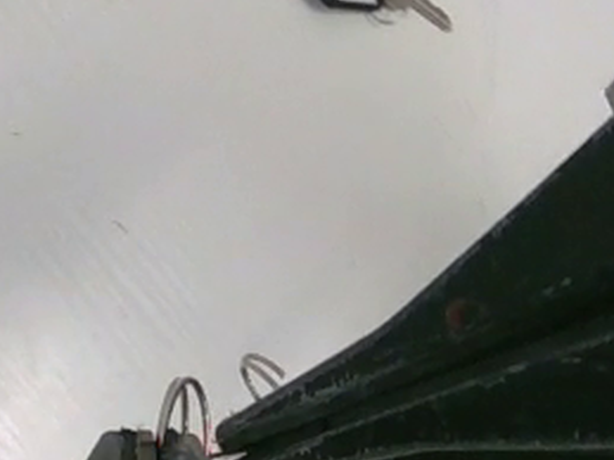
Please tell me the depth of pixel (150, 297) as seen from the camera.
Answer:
around 0.398 meters
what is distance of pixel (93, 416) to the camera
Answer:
around 0.380 meters
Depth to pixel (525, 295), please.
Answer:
around 0.141 meters
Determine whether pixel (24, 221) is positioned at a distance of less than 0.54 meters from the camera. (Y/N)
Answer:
Y
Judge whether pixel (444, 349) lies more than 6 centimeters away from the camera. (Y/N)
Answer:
Y
